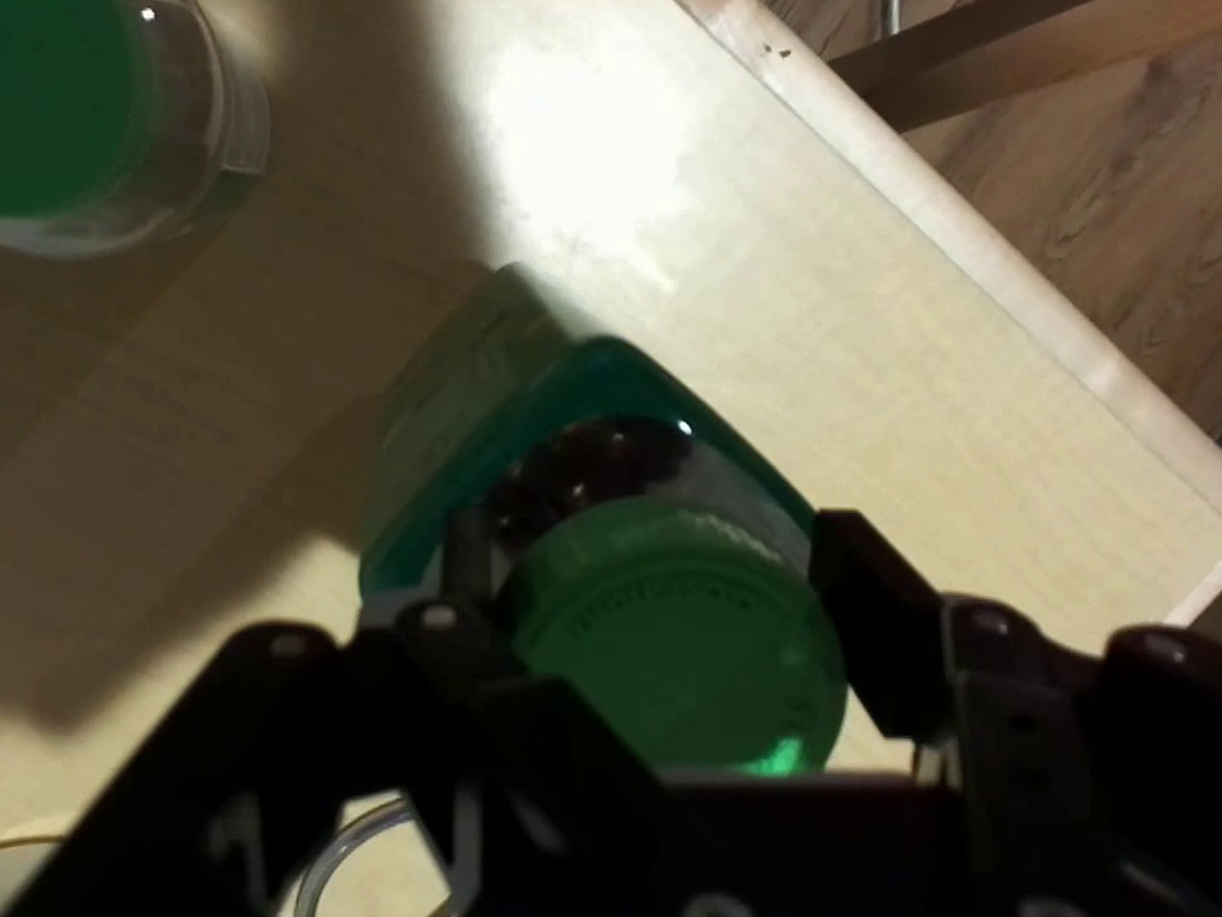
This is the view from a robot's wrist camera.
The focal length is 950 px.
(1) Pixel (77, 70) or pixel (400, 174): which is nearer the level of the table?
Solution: pixel (400, 174)
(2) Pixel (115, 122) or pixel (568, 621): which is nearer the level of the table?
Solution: pixel (115, 122)
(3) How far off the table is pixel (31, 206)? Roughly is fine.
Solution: 167 millimetres
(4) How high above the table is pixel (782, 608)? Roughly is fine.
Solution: 248 millimetres
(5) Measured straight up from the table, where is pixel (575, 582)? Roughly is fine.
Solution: 246 millimetres
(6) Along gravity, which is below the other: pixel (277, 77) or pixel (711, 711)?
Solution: pixel (277, 77)
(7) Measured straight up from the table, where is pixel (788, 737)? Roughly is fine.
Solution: 250 millimetres
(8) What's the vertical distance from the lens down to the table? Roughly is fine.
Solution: 368 millimetres
